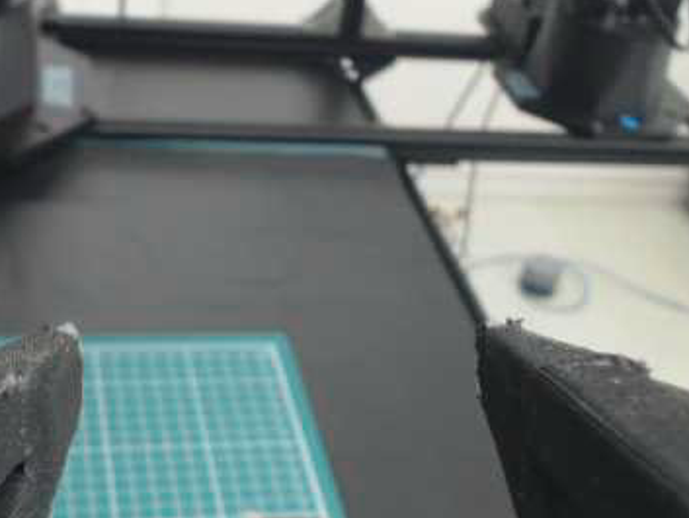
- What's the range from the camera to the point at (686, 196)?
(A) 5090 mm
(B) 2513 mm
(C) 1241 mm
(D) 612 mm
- B
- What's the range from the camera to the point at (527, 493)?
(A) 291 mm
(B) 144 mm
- B
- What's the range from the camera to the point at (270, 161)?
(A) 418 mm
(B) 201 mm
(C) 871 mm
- C
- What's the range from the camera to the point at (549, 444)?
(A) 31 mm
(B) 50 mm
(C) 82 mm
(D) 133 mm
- D
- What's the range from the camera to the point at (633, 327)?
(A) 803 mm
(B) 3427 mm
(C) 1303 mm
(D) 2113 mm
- D
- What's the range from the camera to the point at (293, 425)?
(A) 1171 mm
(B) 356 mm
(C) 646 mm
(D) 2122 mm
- C
